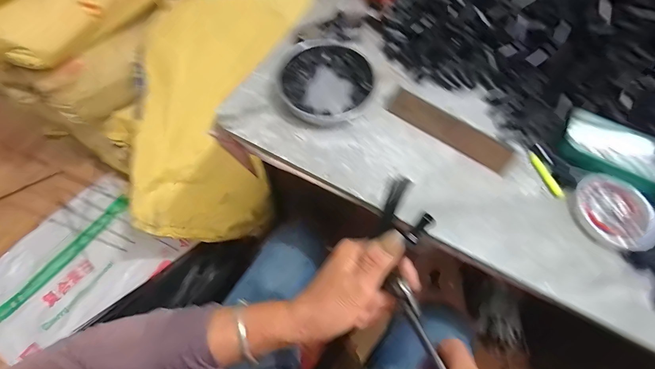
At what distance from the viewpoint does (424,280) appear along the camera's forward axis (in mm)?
1132

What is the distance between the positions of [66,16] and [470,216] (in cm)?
104.1

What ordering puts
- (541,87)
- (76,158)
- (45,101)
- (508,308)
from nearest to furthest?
(541,87), (45,101), (508,308), (76,158)

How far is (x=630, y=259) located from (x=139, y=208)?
1022 millimetres

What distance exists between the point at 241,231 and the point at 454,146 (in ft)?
2.16

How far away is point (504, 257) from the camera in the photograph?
1.228 feet

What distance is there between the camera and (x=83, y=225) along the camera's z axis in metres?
1.22

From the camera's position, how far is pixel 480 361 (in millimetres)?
1053

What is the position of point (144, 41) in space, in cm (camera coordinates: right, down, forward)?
(-55.4, -43.2, 95.2)

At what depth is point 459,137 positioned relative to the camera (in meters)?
0.42

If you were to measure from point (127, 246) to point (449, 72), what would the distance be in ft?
4.11

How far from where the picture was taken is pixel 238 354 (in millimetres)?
279

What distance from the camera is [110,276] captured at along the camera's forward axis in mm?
1119

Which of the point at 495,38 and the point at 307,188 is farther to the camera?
the point at 307,188

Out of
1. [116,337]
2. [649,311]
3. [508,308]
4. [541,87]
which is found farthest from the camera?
[508,308]

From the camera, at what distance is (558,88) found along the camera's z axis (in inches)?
18.25

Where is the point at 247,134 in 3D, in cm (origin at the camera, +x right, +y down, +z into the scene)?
(-11.2, -7.0, 43.9)

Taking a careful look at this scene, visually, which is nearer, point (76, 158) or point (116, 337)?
point (116, 337)

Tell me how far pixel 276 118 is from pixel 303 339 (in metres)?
0.29

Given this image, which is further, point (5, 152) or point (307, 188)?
point (5, 152)

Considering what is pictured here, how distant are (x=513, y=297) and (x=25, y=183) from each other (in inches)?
78.83

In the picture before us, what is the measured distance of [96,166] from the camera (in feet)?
4.35

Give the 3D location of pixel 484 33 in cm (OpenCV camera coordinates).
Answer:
(25.3, -24.4, 50.8)
